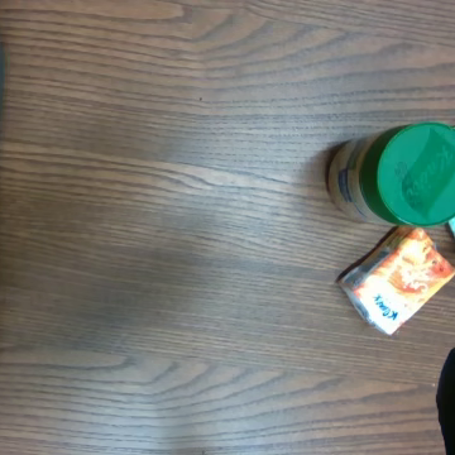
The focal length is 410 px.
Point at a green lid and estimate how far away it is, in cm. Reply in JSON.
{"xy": [417, 169], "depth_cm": 23.9}
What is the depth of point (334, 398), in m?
0.352
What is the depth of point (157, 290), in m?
0.337
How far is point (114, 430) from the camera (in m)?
0.345
